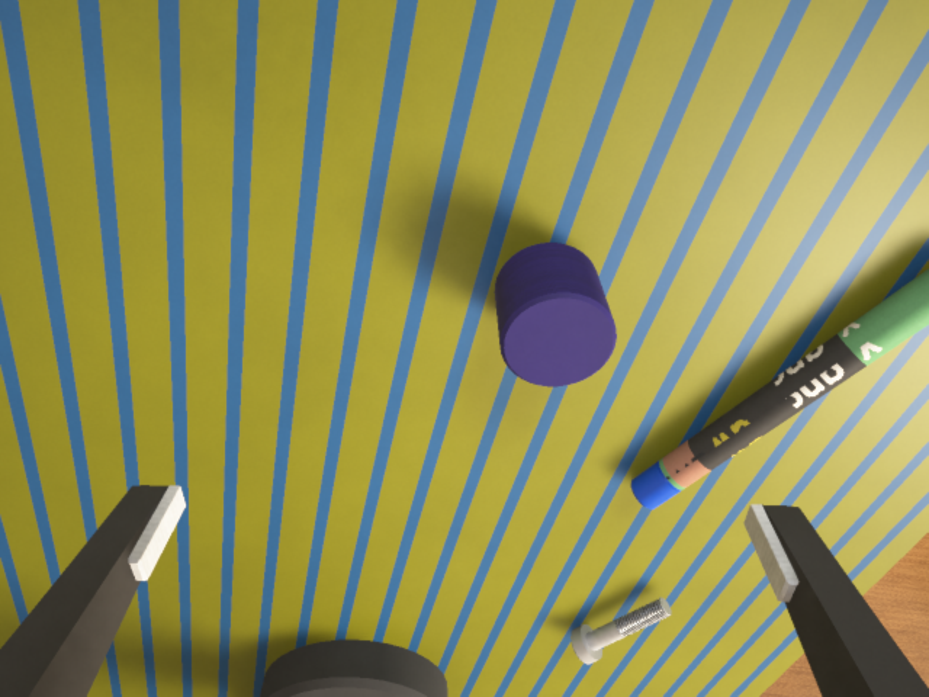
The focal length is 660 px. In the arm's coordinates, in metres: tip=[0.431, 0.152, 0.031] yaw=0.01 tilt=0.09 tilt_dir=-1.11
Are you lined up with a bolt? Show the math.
Bolt: pixel (616, 629)
Going straight down, the gripper lands at: (459, 278)
Error right in the picture ≈ 0.068 m
Error up in the picture ≈ -0.166 m
Picture right, in the arm's axes = (cos(yaw), sin(yaw)) = (cos(0.01), sin(0.01)) = (1.000, 0.010)
Picture up, in the arm's axes = (-sin(yaw), cos(yaw)) = (-0.010, 1.000)
Move = error right * picture right + error up * picture up = 0.068 * (1.000, 0.010) + (-0.166) * (-0.010, 1.000) = (0.070, -0.165) m
Target = tip + move = (0.431, 0.152) + (0.070, -0.165) = (0.501, -0.013) m
Length of the move = sqrt(0.070^2 + (-0.165)^2) = 0.179 m
Lined up (within 0.02 m)? 0.179 >= 0.02, so no
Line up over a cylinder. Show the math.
Cylinder: pixel (553, 315)
Going straight down, the gripper lands at: (459, 278)
Error right in the picture ≈ 0.023 m
Error up in the picture ≈ 0.007 m (measured parallel to the ground, though from here the point appears below the landing spot)
Picture right, in the arm's axes = (cos(yaw), sin(yaw)) = (cos(0.01), sin(0.01)) = (1.000, 0.010)
Picture up, in the arm's axes = (-sin(yaw), cos(yaw)) = (-0.010, 1.000)
Move = error right * picture right + error up * picture up = 0.023 * (1.000, 0.010) + 0.007 * (-0.010, 1.000) = (0.023, 0.007) m
Target = tip + move = (0.431, 0.152) + (0.023, 0.007) = (0.454, 0.159) m
Length of the move = sqrt(0.023^2 + 0.007^2) = 0.024 m
Lined up before the move (within 0.02 m)? 0.024 >= 0.02, so no
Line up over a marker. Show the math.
Marker: pixel (788, 392)
Going straight down, the gripper lands at: (459, 278)
Error right in the picture ≈ 0.101 m
Error up in the picture ≈ -0.033 m
Picture right, in the arm's axes = (cos(yaw), sin(yaw)) = (cos(0.01), sin(0.01)) = (1.000, 0.010)
Picture up, in the arm's axes = (-sin(yaw), cos(yaw)) = (-0.010, 1.000)
Move = error right * picture right + error up * picture up = 0.101 * (1.000, 0.010) + (-0.033) * (-0.010, 1.000) = (0.101, -0.032) m
Target = tip + move = (0.431, 0.152) + (0.101, -0.032) = (0.532, 0.120) m
Length of the move = sqrt(0.101^2 + (-0.032)^2) = 0.106 m
Lined up before the move (within 0.02 m)? 0.106 >= 0.02, so no
